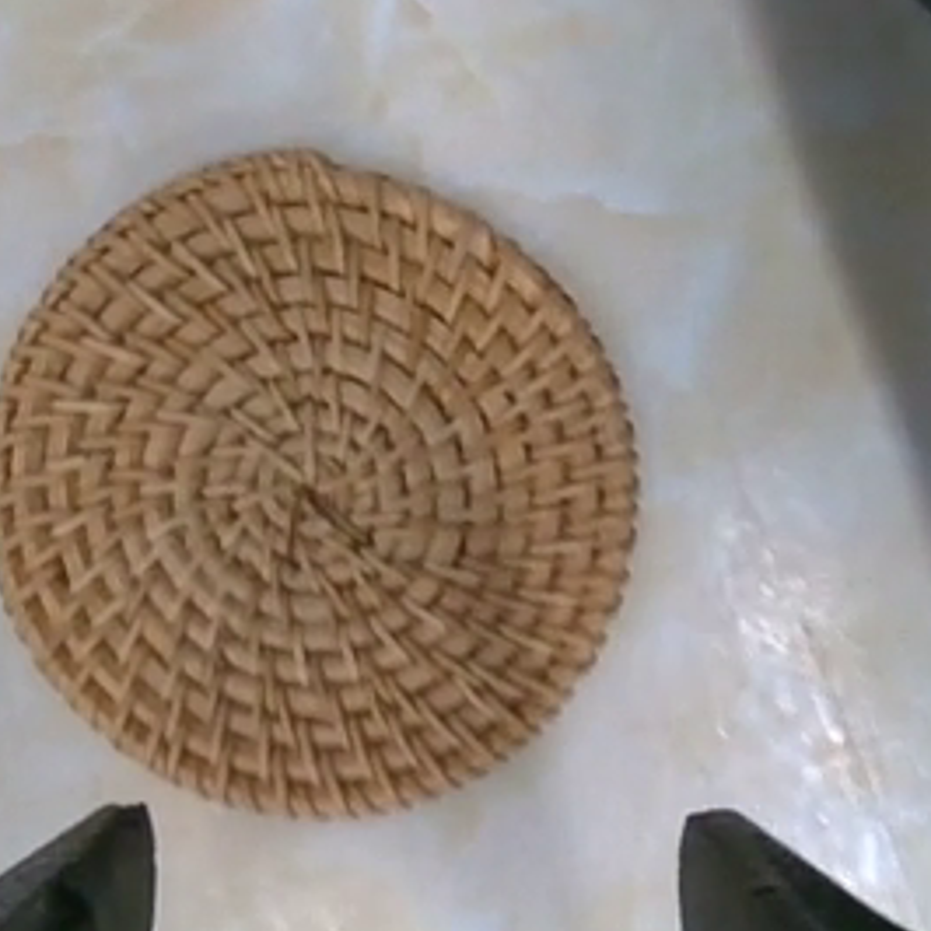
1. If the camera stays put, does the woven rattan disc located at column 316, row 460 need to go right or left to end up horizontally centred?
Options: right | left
right
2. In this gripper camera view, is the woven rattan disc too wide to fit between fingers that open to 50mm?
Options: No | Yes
Yes
